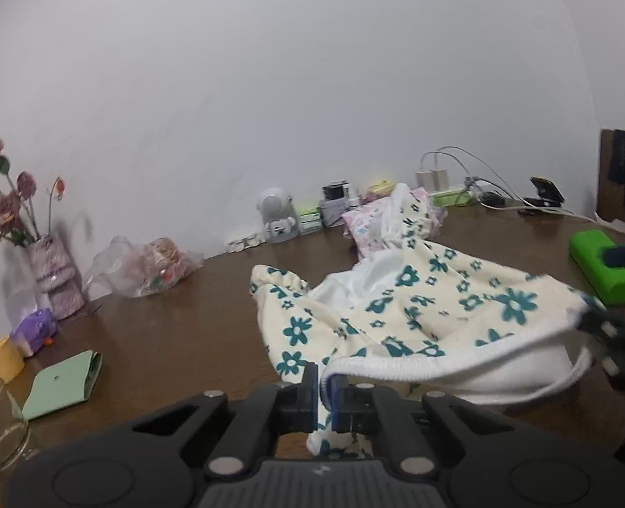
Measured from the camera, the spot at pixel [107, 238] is 66.9 cm away.
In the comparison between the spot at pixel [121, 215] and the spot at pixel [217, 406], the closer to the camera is the spot at pixel [217, 406].
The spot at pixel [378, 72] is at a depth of 63.9 cm.
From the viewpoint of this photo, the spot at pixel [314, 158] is 68.4 cm away.
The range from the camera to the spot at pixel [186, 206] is 68.1 cm.
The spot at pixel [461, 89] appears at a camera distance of 65.1 cm.
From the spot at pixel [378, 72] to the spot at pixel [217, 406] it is 73.5 cm.
